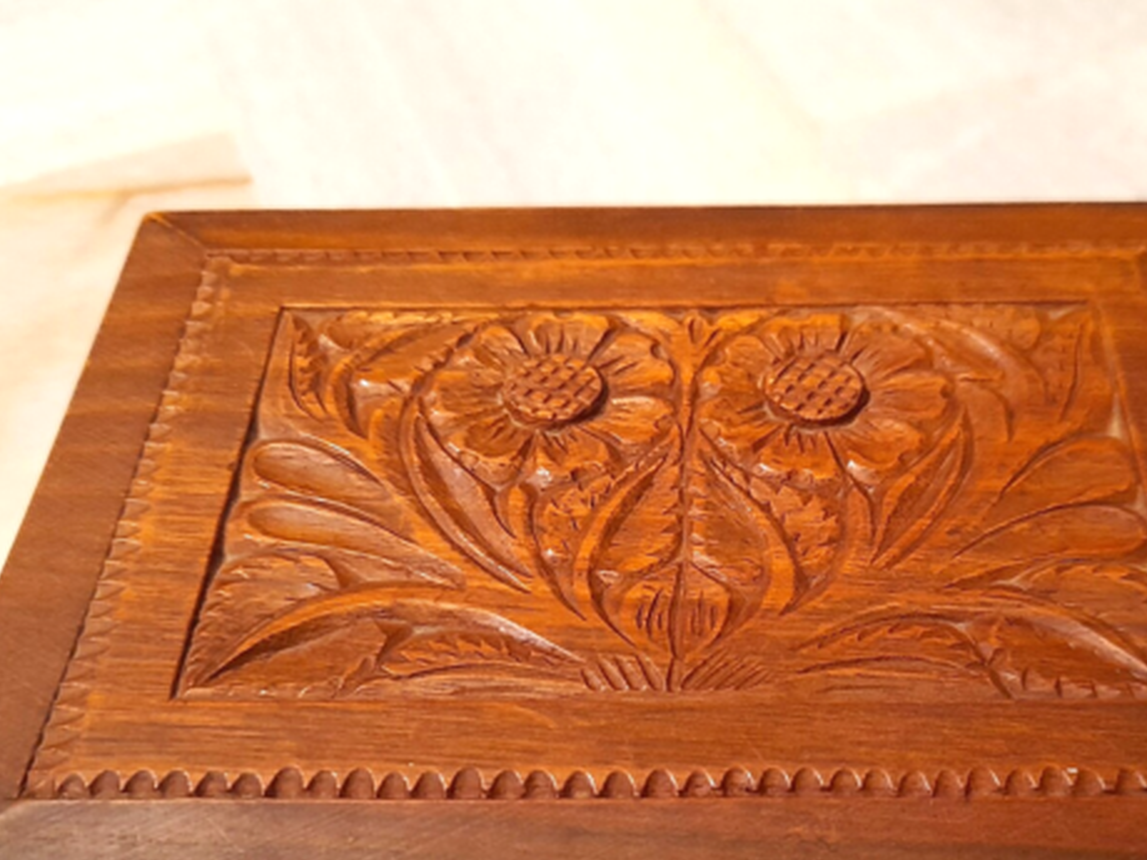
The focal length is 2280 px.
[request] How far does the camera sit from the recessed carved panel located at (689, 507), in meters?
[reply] The camera is 0.326 meters from the recessed carved panel located at (689, 507).
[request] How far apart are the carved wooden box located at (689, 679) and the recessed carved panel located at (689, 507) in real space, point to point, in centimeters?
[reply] It comes to 3.3 centimeters.
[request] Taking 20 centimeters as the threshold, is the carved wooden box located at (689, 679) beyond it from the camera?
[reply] yep
